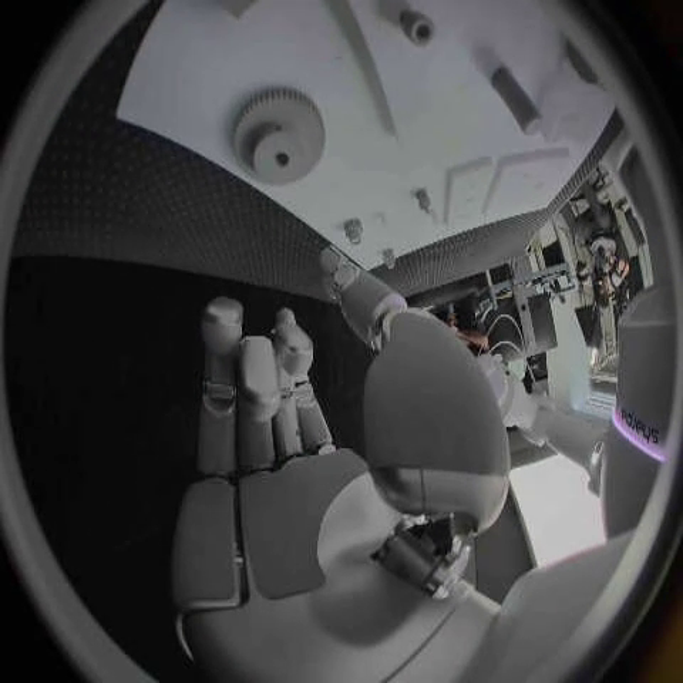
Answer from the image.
Say whether the surface at <387, 224> sits closer to the lens than the surface at <481, 262> does.
yes
What's the as-the-crow-flies distance from the surface at <409, 259> to the surface at <265, 281>? (in centimetres) Spell it out.
twenty-nine centimetres
what's the real distance the surface at <349, 208> to the surface at <256, 202>
(in centimetres) Spell it out.
ten centimetres
Between the surface at <387, 224> and the surface at <481, 262>, what's the distance? (in centimetres) Spell it out.
forty-six centimetres
